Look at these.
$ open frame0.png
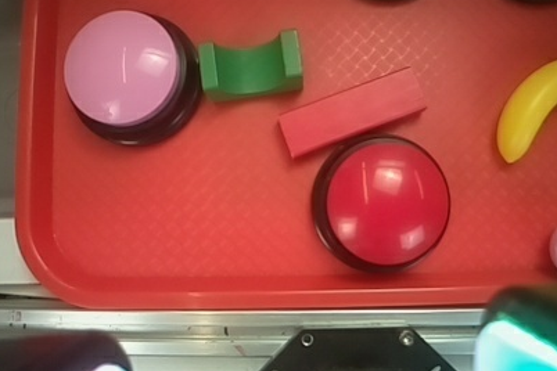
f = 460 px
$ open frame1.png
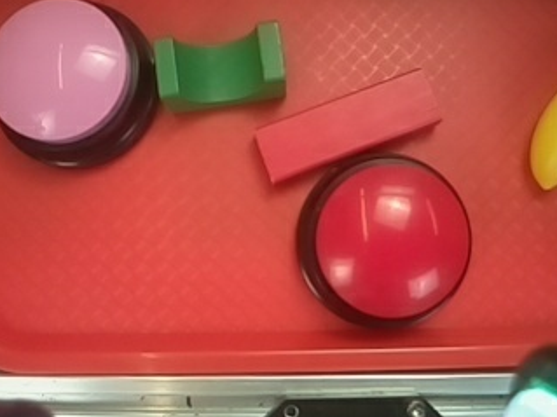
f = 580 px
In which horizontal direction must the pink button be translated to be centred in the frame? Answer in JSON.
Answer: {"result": "right"}
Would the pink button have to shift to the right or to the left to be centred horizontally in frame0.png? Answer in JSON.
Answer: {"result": "right"}
